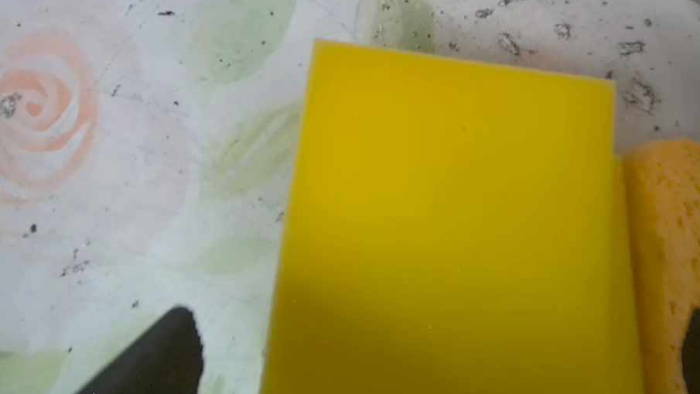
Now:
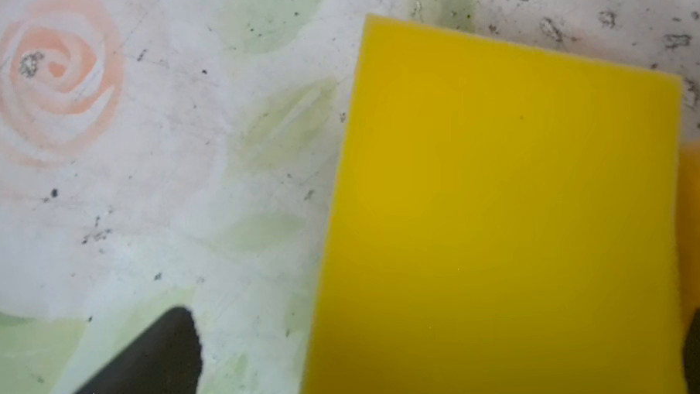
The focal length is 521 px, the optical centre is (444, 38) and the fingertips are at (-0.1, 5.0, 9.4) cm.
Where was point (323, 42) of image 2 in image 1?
[290, 68]
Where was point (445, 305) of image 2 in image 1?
[398, 307]
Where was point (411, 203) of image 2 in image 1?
[364, 213]
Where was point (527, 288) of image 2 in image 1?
[476, 288]
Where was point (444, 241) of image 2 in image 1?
[395, 248]
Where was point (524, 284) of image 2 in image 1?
[473, 284]
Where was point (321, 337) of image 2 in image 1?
[278, 341]
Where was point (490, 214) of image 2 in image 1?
[439, 220]
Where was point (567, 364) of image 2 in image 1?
[516, 359]
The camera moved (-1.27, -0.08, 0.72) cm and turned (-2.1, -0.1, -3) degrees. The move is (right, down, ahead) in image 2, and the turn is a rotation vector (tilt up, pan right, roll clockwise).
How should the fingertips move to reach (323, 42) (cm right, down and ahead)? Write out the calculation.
In image 1: (290, 68)
Lens distortion: small
With the camera's turn undone = (290, 68) rotated by (2.1, 0.1, 3) degrees = (290, 41)
Shift in x = 290 - 323 = -33 px
Pixels from centre = 290 - 444 = -154 px
Depth = (focal length * move right - pixels from centre * move ahead) / shift = (521 * (-1.27) - (-154) * 0.72) / (-33) = (-661.67 - (-110.88)) / (-33) = -550.79 / (-33) = 16.7 cm
Right of the camera = (x - centre x) * depth / focal length = (323 - 444) * 16.7 / 521 = -3.9 cm
Down from the camera = (y - centre y) * depth / focal length = (42 - 38) * 16.7 / 521 = 0.1 cm
Offset = (right, down, depth) - fingertips = (-3.9, 0.1, 16.7) - (-0.1, 5.0, 9.4) = (-3.8, -4.9, 7.3) cm
Between the fingers? no
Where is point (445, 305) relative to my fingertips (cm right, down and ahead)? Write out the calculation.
In image 1: (398, 307)
Lens distortion: small
With the camera's turn undone = (398, 307) rotated by (2.1, 0.1, 3) degrees = (386, 281)
Shift in x = 386 - 445 = -59 px
Pixels from centre = 386 - 444 = -58 px
Depth = (focal length * move right - pixels from centre * move ahead) / shift = (521 * (-1.27) - (-58) * 0.72) / (-59) = (-661.67 - (-41.76)) / (-59) = -619.91 / (-59) = 10.5 cm
Right of the camera ~ 0.0 cm
Down from the camera ~ 5.0 cm
Offset = (right, down, depth) - fingertips = (0.0, 5.0, 10.5) - (-0.1, 5.0, 9.4) = (0.1, 0.0, 1.1) cm
Between the fingers? maybe
